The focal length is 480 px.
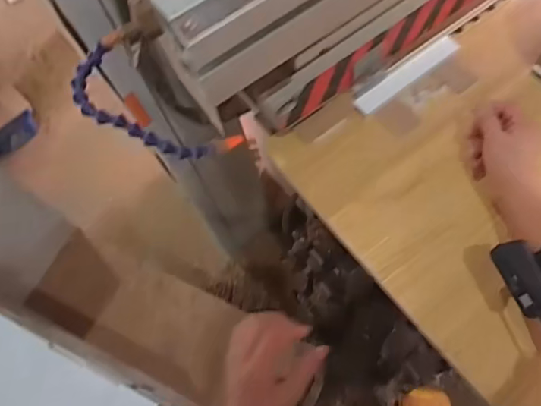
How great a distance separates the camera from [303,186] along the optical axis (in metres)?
0.583

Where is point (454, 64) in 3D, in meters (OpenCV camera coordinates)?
(0.247, -0.185, 0.628)

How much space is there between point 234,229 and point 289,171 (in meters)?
0.890

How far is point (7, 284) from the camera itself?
3.087 ft

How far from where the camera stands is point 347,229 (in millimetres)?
553

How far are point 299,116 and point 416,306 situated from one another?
262mm

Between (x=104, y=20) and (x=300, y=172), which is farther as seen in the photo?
(x=104, y=20)

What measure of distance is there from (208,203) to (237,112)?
52.5 cm

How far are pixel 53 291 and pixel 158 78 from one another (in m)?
0.467

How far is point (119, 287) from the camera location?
970 mm

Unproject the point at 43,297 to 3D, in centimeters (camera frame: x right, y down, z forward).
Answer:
(-42.2, 17.7, 94.8)

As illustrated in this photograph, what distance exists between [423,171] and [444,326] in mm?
187

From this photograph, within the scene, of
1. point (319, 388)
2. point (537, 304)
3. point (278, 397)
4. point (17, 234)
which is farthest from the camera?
point (319, 388)

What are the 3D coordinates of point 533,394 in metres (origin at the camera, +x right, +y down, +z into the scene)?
(0.262, 0.192, 0.457)

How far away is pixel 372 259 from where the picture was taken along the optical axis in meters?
0.537

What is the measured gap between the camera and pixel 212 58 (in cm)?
44.0

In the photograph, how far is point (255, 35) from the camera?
456 mm

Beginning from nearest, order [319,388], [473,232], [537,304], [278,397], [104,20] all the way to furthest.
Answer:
1. [537,304]
2. [278,397]
3. [473,232]
4. [104,20]
5. [319,388]

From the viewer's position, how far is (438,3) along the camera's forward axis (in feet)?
1.947

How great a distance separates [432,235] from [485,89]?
0.216 metres

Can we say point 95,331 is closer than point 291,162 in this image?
No

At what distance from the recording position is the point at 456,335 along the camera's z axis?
1.598 ft

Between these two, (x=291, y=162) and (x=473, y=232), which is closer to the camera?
(x=473, y=232)
